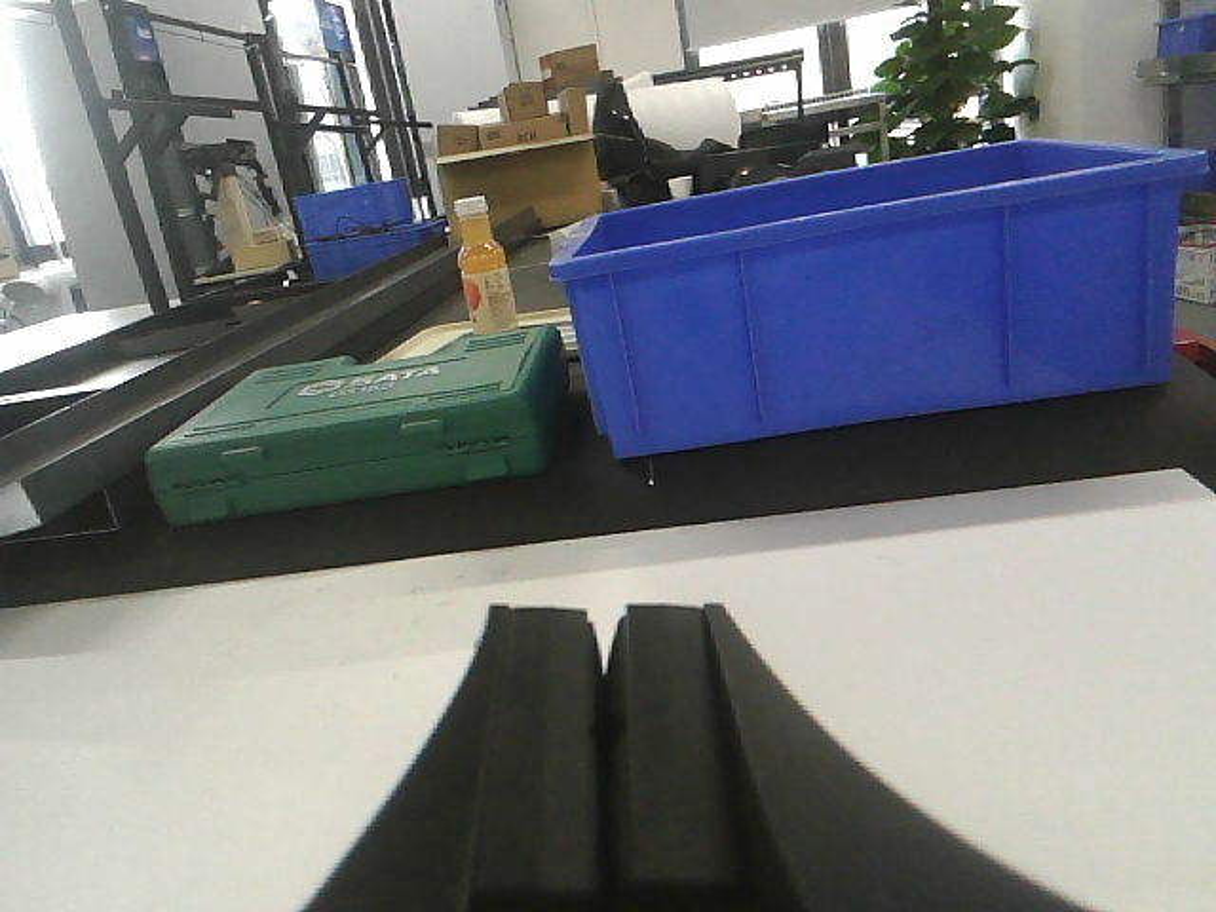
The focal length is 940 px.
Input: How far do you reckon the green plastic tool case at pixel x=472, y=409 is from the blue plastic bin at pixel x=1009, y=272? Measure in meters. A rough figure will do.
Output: Roughly 0.43 m.
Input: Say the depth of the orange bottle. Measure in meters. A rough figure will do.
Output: Roughly 1.21 m.
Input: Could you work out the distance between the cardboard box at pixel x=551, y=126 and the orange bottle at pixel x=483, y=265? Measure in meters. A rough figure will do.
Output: Roughly 1.60 m.
